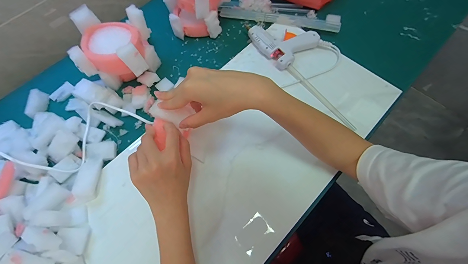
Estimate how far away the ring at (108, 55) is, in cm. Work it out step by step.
Opposite edges: (67, 52), (156, 52)
Real size ≈ 17.2 cm
Size in pixels = 156 - 67 = 89 px
Focal length ≈ 240 px
Depth = focal length * real size / size in pixels = 240 * 17.2 / 89 = 46.4 cm
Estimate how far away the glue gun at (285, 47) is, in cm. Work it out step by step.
Opposite edges: (248, 34), (320, 41)
Real size ≈ 15.4 cm
Size in pixels = sqrt((320 - 248)^2 + (41 - 34)^2) = 72 px
Depth = focal length * real size / size in pixels = 240 * 15.4 / 72 = 51.3 cm
